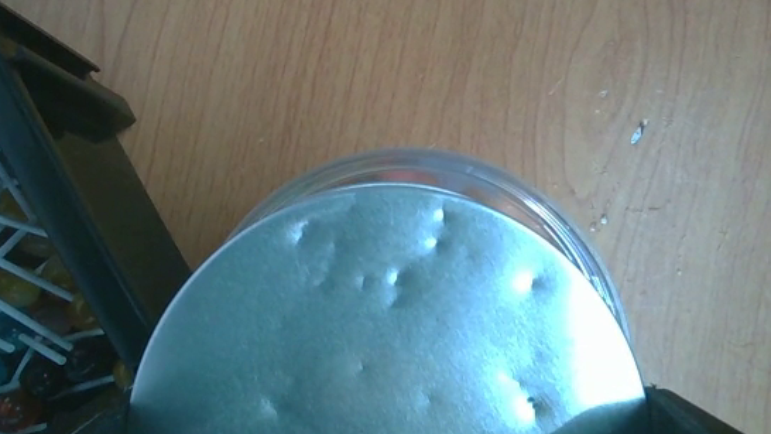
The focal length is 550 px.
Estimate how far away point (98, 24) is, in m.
0.206
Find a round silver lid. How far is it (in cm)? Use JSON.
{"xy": [386, 379], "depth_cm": 8.4}
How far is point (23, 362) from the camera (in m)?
0.186
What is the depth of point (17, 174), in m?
0.123
